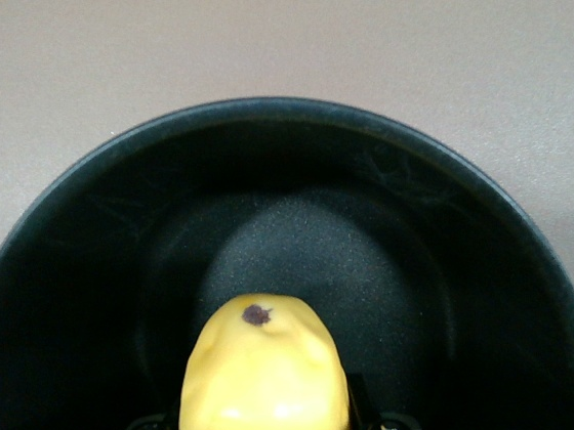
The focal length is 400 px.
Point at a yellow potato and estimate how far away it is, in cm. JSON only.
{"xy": [263, 400], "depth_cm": 11.2}
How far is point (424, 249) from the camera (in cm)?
17.4
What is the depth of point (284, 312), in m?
0.130
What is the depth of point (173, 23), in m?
0.184
